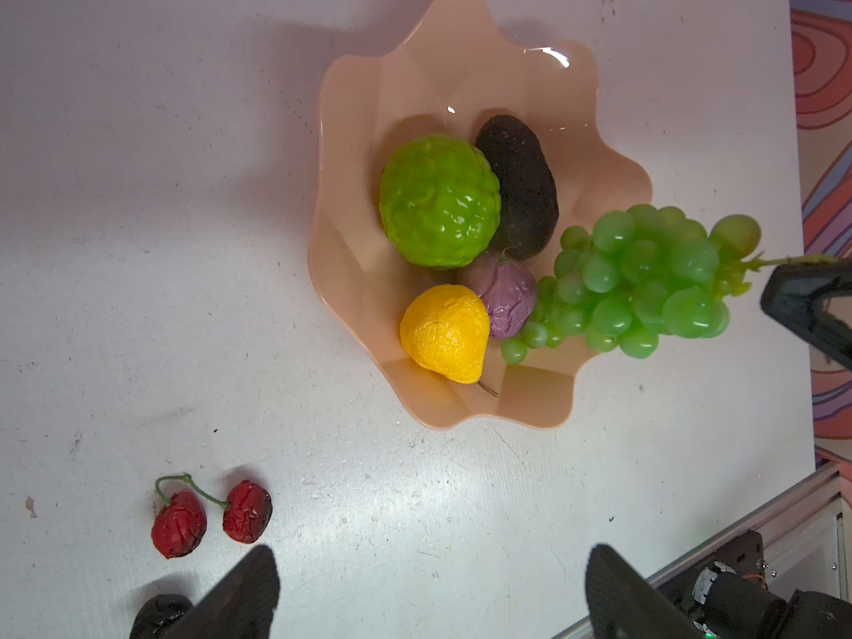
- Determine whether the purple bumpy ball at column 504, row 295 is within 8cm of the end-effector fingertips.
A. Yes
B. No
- B. No
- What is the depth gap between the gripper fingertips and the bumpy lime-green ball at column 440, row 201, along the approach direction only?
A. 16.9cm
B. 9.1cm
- A. 16.9cm
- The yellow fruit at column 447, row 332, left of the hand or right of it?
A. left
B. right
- B. right
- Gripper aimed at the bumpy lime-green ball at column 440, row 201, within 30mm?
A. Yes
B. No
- B. No
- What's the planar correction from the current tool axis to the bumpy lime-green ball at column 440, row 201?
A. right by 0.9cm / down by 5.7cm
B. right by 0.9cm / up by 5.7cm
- B. right by 0.9cm / up by 5.7cm
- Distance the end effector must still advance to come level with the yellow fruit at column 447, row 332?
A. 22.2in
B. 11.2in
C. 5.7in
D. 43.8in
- C. 5.7in
